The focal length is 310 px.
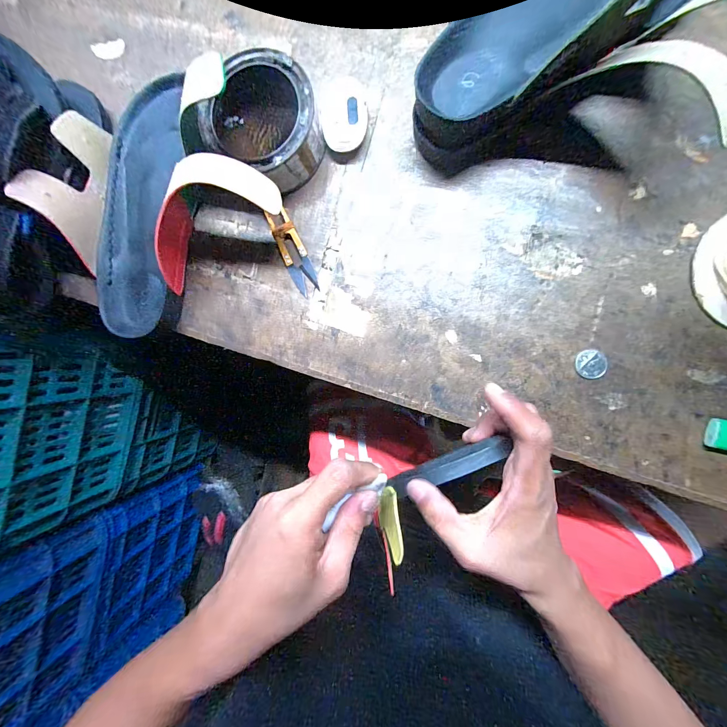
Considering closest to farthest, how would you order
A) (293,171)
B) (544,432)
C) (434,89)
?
1. (544,432)
2. (434,89)
3. (293,171)

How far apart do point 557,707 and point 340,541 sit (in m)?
0.23

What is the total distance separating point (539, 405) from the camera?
0.28m

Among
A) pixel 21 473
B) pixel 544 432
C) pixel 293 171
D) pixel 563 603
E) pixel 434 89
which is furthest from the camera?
pixel 21 473

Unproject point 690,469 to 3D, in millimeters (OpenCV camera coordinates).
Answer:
(269, 87, 258)

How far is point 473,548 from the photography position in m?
0.22

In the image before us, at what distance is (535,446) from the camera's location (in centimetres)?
19.6

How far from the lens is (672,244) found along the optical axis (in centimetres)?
25.9

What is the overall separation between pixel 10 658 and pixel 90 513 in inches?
8.09

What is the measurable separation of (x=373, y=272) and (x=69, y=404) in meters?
0.51

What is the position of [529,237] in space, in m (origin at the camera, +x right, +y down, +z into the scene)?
(0.146, -0.112, 0.278)

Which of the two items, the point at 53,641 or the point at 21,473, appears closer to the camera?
the point at 21,473

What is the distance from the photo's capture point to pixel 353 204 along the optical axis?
11.93 inches

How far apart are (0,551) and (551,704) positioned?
67.5 centimetres

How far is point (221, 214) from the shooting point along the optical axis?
0.32 meters

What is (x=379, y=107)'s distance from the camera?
295mm

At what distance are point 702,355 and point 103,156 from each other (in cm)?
57.2

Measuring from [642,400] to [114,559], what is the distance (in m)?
0.88

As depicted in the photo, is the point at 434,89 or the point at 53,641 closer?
the point at 434,89

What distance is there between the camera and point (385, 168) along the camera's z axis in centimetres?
29.7

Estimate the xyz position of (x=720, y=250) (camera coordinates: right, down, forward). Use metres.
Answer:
(0.279, -0.088, 0.245)

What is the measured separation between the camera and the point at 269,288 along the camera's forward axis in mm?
317

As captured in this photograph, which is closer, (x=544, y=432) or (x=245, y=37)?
(x=544, y=432)
